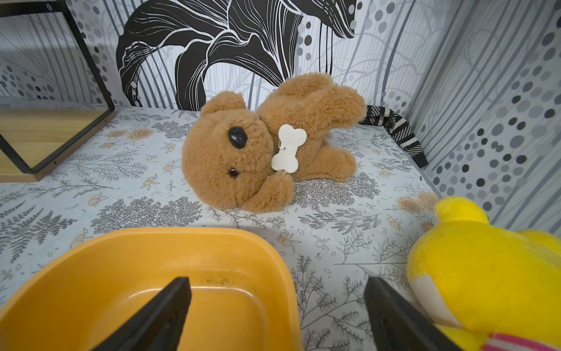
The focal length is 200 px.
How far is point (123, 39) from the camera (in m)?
0.402
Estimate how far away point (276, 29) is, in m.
0.381
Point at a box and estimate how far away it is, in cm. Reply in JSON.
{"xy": [121, 268], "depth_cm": 15.4}
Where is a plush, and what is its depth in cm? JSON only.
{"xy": [486, 273], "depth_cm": 13.3}
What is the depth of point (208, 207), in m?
0.250
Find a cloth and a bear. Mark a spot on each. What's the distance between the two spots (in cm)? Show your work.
Cloth: at (394, 127), depth ≈ 43.5 cm
Bear: at (224, 170), depth ≈ 20.2 cm
Gap across the image ≈ 32.7 cm
Depth gap = 43.5 − 20.2 = 23.3 cm
Distance = √(gap across the image² + depth gap²) = √(32.7² + 23.3²) = 40.2 cm
